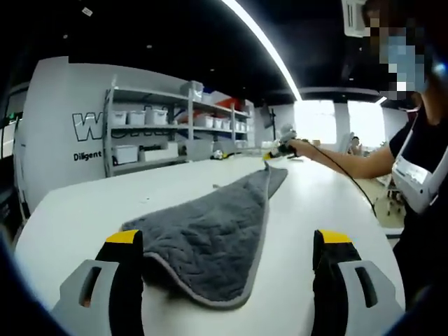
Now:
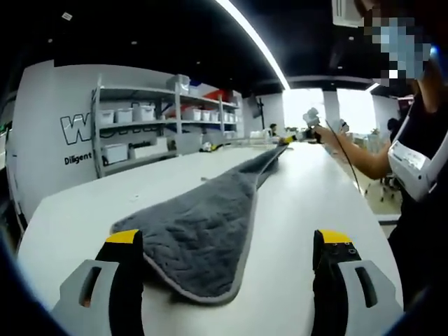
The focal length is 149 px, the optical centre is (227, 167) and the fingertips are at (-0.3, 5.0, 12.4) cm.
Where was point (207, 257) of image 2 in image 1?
[219, 263]
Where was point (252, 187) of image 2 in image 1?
[263, 197]
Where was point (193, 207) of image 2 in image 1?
[207, 213]
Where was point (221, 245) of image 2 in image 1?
[233, 251]
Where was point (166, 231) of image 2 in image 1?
[181, 234]
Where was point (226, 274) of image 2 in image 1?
[237, 279]
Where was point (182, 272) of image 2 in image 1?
[194, 276]
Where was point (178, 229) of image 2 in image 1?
[191, 233]
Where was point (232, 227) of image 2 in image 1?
[244, 235]
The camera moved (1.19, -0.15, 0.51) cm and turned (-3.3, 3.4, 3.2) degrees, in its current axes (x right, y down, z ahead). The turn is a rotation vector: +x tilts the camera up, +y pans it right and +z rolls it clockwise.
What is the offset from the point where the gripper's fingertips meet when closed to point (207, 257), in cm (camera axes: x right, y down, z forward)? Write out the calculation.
In image 1: (219, 263)
Lens distortion: too large to triangulate
Depth by eye ≈ 15.8 cm
Right of the camera ≈ -2.4 cm
Down from the camera ≈ 11.2 cm
Offset = (right, down, depth) - fingertips = (-2.4, 11.2, 15.8) - (-0.3, 5.0, 12.4) = (-2.1, 6.2, 3.4) cm
Is that point where the fingertips would close? no
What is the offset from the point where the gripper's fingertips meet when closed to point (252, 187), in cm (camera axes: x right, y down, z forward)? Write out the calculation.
In image 1: (263, 197)
Lens distortion: small
With the camera's turn undone = (263, 197) rotated by (3.3, -3.4, -3.2) degrees = (255, 186)
Disparity in x = 255 - 252 = 3 px, too small to triangulate
Depth by eye ≈ 37.9 cm
Right of the camera ≈ 6.5 cm
Down from the camera ≈ 5.4 cm
Offset = (right, down, depth) - fingertips = (6.5, 5.4, 37.9) - (-0.3, 5.0, 12.4) = (6.8, 0.4, 25.5) cm
Is that point where the fingertips would close? no
